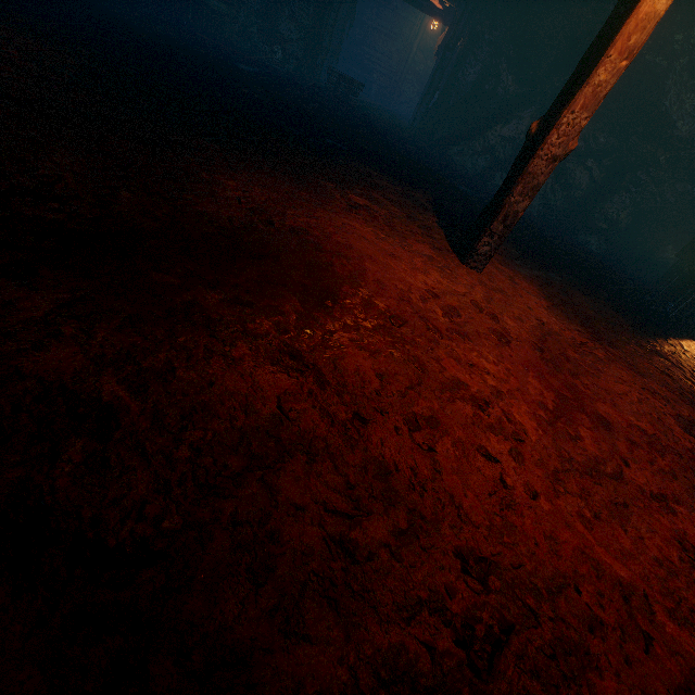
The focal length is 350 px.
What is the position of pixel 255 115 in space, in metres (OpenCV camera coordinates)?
(-1.40, -3.53, 5.29)

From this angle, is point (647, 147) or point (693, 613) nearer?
point (693, 613)

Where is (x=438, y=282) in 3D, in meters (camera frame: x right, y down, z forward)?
(0.81, -0.58, 3.11)

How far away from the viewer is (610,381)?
3.02 meters

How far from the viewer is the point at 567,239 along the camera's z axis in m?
9.12

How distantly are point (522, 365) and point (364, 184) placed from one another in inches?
138

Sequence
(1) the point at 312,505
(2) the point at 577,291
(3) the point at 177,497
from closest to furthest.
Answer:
(3) the point at 177,497 → (1) the point at 312,505 → (2) the point at 577,291

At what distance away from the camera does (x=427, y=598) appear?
110cm

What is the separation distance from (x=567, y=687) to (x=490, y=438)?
0.95m

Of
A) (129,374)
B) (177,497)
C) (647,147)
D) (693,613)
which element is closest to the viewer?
(177,497)

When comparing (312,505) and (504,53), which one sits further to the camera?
(504,53)

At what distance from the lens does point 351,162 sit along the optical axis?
5352 mm

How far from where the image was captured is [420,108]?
518 inches

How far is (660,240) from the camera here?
30.6 ft

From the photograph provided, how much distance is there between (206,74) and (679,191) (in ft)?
38.6

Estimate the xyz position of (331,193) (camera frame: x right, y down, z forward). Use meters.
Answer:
(-0.18, -1.76, 3.99)

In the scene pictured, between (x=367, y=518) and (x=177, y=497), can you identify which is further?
(x=367, y=518)

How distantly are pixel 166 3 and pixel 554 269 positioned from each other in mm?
12370

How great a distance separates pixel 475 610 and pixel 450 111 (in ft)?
48.0

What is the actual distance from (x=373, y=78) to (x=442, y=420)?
23649mm

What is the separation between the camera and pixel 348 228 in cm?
305

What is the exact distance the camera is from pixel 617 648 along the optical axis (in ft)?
4.00

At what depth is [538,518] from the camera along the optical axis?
155 centimetres
